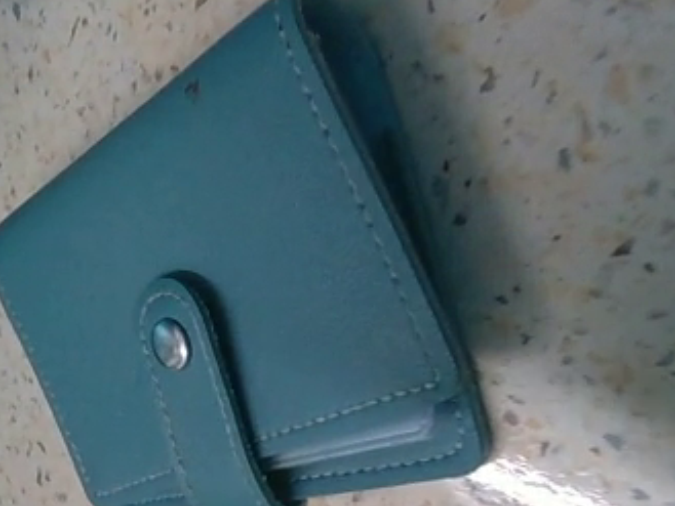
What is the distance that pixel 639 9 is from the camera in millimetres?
111

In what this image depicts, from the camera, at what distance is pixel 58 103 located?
0.195 metres

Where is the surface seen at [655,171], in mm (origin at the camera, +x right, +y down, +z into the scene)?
(43, -11, 111)

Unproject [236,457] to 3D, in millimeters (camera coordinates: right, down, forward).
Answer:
(-18, 37, 142)

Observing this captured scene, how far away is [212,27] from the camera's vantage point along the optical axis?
16.1 cm

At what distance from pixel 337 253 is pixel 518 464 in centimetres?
4.5

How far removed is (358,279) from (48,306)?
0.083m

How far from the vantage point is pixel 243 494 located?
0.143 metres

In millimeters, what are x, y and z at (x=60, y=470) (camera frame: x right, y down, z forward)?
(-76, 59, 212)

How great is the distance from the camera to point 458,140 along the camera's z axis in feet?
0.425

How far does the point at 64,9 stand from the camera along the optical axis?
0.621ft

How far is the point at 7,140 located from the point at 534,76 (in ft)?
0.479

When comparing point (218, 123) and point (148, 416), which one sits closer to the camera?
point (218, 123)

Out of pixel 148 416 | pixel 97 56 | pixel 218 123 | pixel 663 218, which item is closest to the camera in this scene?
pixel 663 218

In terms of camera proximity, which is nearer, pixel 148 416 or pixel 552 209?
pixel 552 209

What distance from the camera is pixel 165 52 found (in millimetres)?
169

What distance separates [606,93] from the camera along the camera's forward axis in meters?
0.115

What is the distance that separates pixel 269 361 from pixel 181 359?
2.0 cm

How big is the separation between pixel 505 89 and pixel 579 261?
0.092 ft

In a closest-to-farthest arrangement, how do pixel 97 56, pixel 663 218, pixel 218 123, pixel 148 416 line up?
1. pixel 663 218
2. pixel 218 123
3. pixel 148 416
4. pixel 97 56

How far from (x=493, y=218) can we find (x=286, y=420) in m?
0.048

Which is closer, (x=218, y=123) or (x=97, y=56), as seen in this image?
(x=218, y=123)

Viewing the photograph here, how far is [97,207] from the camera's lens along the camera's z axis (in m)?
0.157
